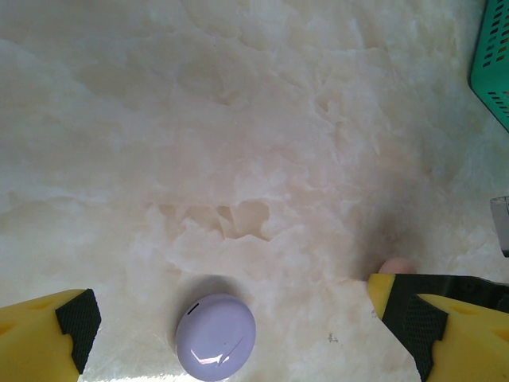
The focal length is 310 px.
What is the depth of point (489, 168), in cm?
38.7
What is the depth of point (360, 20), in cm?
26.3
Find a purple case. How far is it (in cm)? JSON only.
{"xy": [215, 337], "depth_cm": 17.6}
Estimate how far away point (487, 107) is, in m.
0.37
